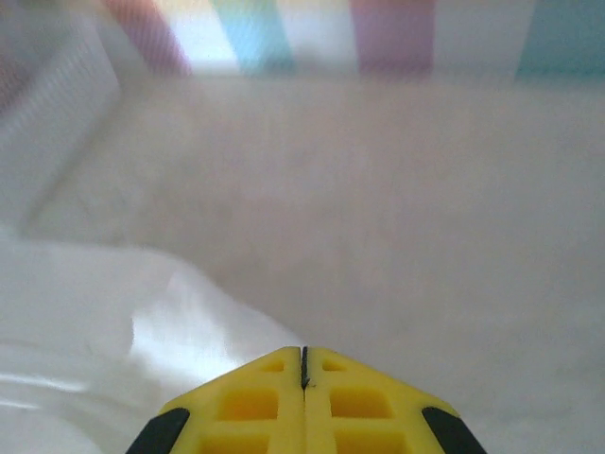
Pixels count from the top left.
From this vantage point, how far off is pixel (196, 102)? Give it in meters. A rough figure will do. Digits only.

0.52

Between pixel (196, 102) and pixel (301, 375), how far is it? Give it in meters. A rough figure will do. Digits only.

0.51

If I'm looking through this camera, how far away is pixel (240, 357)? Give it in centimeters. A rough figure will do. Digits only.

32

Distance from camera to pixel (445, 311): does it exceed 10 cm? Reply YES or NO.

YES.

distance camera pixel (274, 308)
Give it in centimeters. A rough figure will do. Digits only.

34

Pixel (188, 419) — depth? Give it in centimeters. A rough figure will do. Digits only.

6

